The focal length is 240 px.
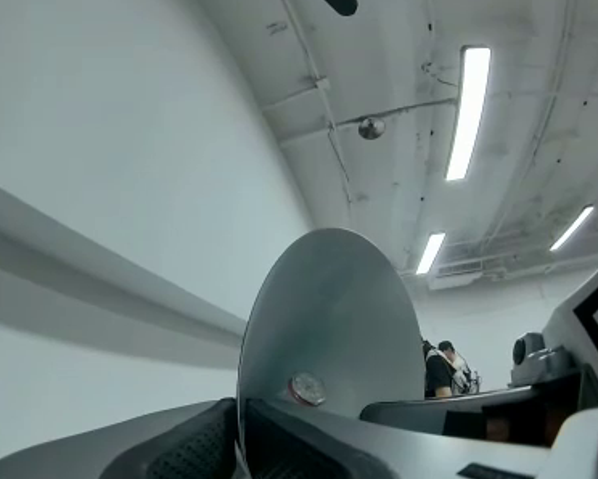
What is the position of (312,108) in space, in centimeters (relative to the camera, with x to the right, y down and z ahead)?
(12.9, -97.4, 177.6)

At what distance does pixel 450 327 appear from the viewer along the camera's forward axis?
436.2cm

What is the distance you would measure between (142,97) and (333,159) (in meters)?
1.912

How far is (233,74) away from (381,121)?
1102mm

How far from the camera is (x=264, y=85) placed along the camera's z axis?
5.250ft

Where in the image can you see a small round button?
(309, 389)

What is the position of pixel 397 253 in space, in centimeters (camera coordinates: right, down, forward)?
(168.0, 20.2, 415.5)

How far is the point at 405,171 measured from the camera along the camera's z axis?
2.746 m

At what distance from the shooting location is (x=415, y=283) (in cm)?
496.7

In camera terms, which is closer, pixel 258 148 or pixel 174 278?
pixel 174 278

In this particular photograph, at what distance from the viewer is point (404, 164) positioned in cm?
266.5

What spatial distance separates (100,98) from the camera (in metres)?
0.347

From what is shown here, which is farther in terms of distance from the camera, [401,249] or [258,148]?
[401,249]

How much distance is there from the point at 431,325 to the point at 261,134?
467.9 centimetres

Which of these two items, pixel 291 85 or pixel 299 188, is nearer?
pixel 291 85

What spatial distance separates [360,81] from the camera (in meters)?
1.760

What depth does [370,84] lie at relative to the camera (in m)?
1.789

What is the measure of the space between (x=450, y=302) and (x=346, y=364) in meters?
5.493
